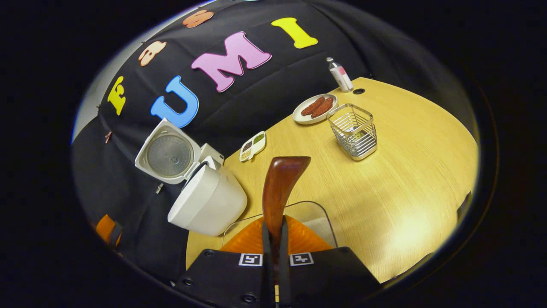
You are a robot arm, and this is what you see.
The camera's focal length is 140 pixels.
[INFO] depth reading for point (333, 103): 0.459 m
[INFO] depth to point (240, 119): 0.731 m
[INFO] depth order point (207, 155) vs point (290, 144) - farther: point (207, 155)
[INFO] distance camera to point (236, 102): 0.667 m
